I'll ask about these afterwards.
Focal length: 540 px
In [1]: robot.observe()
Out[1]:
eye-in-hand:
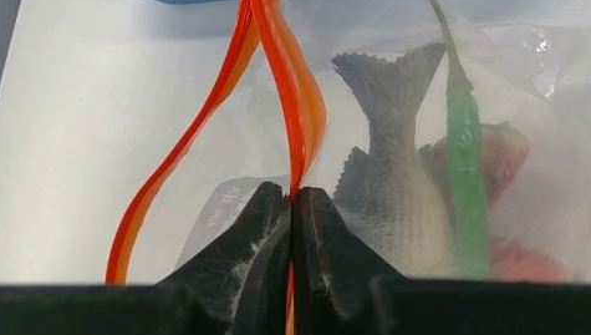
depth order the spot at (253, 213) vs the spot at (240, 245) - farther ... spot at (253, 213)
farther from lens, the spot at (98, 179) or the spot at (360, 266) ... spot at (98, 179)
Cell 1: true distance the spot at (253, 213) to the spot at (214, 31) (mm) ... 429
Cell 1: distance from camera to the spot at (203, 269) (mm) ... 89
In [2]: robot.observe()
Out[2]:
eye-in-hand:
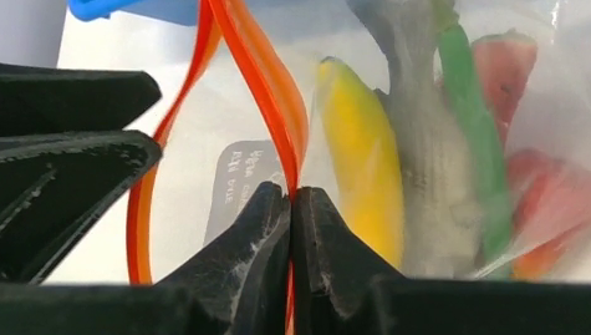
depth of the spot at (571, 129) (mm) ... 319
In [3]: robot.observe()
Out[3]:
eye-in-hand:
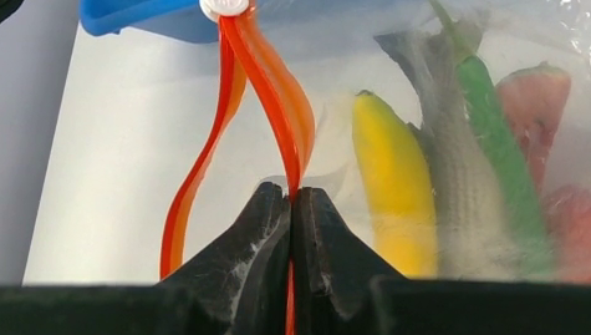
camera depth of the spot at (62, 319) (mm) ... 33
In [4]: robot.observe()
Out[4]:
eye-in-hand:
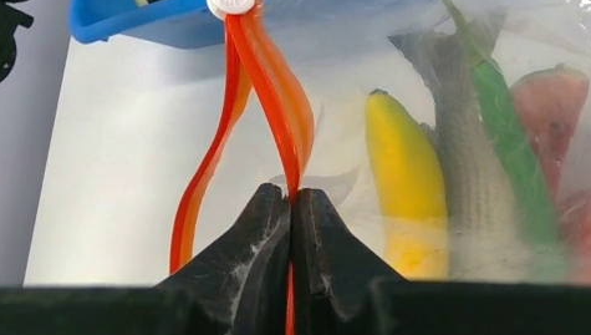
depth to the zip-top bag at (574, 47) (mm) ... 340
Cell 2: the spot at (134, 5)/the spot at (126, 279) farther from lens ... spot at (126, 279)
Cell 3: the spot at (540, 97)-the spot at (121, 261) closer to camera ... spot at (540, 97)
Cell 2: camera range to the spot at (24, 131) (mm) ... 241
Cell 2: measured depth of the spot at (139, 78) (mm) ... 240
